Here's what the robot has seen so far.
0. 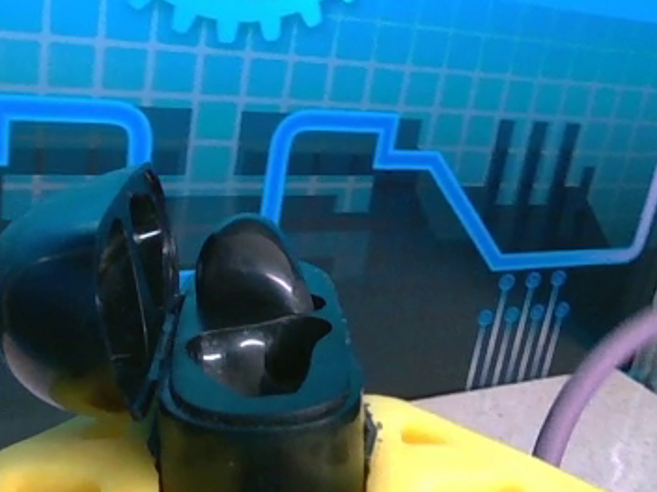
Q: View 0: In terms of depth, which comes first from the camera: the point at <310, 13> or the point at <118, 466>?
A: point at <118, 466>
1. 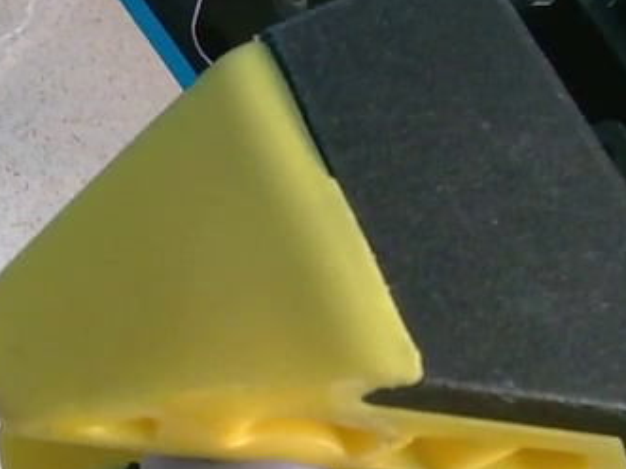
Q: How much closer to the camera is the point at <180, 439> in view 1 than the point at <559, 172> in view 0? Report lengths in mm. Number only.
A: 692
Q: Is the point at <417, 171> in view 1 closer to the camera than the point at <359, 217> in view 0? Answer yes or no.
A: Yes
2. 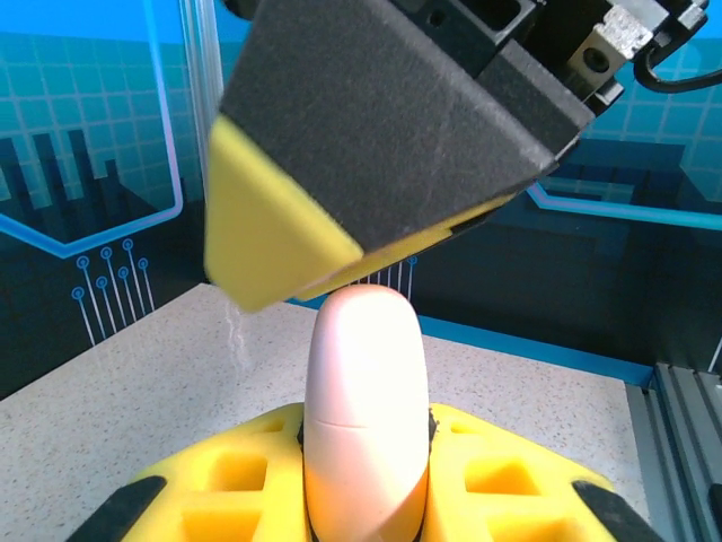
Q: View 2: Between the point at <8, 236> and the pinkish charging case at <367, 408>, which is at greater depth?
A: point at <8, 236>
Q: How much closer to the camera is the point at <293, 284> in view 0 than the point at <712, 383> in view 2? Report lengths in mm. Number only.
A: 480
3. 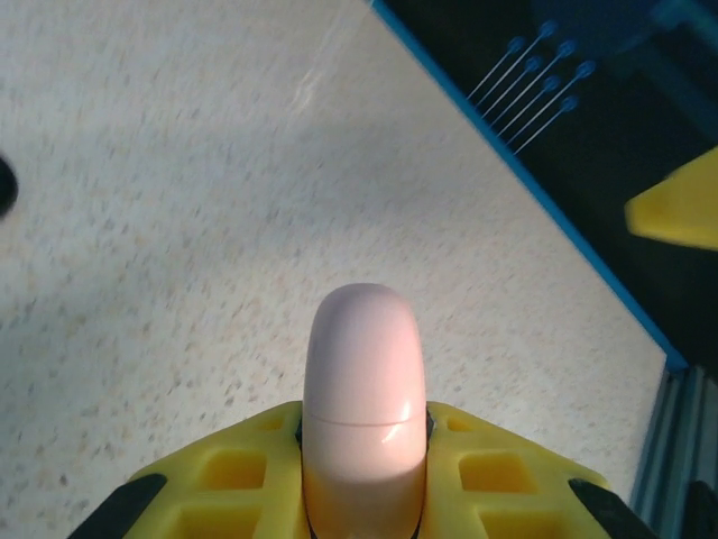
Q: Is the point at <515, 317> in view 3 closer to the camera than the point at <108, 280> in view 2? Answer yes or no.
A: Yes
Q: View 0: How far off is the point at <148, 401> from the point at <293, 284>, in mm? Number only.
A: 21
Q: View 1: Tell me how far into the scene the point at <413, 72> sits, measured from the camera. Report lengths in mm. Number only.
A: 71
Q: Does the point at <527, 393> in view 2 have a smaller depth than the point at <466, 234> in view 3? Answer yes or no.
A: No
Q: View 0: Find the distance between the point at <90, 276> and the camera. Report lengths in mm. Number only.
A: 66
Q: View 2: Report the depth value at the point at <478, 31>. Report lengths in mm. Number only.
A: 72
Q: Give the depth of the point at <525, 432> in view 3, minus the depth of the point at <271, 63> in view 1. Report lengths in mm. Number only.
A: 249
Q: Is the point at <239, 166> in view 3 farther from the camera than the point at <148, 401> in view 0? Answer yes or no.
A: Yes
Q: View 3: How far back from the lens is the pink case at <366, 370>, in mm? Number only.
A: 71
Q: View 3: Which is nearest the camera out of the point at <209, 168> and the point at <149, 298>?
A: point at <149, 298>
